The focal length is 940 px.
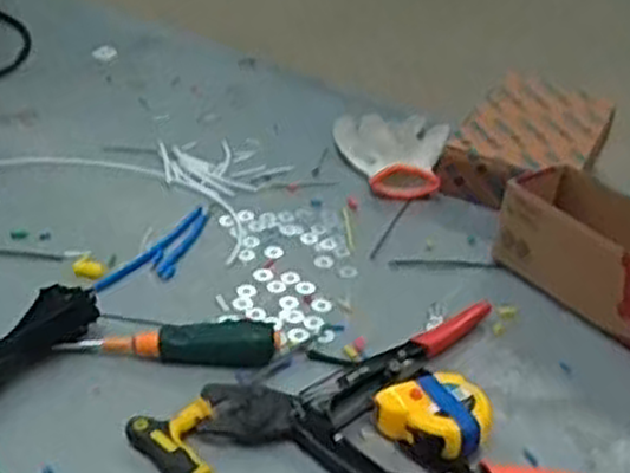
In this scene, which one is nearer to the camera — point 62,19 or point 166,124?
point 166,124

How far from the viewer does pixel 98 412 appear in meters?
0.70

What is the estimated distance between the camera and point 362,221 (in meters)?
0.94

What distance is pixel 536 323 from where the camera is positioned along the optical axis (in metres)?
0.83

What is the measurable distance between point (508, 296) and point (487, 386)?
14.4 cm

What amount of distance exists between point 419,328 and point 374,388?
0.10 meters

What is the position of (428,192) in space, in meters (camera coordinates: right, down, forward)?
(0.120, -0.047, 0.989)

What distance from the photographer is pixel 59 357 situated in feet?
2.43

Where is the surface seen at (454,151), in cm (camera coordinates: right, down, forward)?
(14.7, -8.9, 98.9)

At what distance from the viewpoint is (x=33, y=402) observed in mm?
699

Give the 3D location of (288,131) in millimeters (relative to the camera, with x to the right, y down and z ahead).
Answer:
(-30, -122, 1101)

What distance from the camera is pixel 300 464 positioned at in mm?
654

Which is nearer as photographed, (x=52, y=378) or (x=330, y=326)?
(x=52, y=378)

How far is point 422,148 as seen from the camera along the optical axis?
40.83 inches

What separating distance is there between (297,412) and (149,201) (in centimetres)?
34.5

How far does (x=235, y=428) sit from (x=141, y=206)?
33.5 centimetres

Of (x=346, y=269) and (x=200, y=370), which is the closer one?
(x=200, y=370)

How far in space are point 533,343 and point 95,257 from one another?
0.40 metres

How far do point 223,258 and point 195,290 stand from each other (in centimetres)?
5.4

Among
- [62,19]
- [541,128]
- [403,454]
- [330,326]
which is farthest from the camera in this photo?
[62,19]

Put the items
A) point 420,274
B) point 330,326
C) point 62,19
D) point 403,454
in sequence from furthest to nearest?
point 62,19
point 420,274
point 330,326
point 403,454

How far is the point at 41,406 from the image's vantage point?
696 millimetres

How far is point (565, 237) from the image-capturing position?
82.9 centimetres
